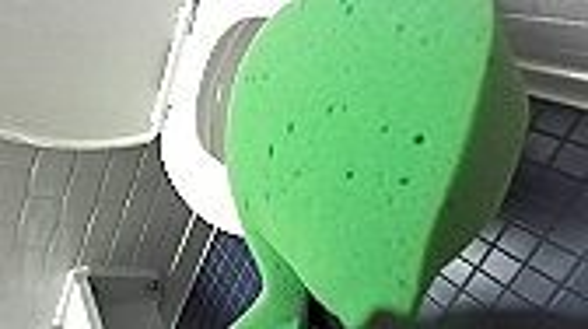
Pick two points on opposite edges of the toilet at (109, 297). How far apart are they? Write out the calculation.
Actual size ≈ 29.8 cm
Edge pixels: (64, 297), (159, 297)
Size in the image = 159 − 64 = 95 px
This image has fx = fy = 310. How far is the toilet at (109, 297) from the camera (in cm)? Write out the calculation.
Distance from the camera = focal length × actual size / size in the image = 310 × 29.8 / 95 = 97.2 cm
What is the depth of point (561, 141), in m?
0.498
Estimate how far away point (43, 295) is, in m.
0.880
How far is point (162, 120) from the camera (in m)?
0.557
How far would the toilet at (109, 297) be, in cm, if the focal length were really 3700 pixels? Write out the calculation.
Distance from the camera = focal length × actual size / size in the image = 3700 × 29.8 / 95 = 1160.6 cm
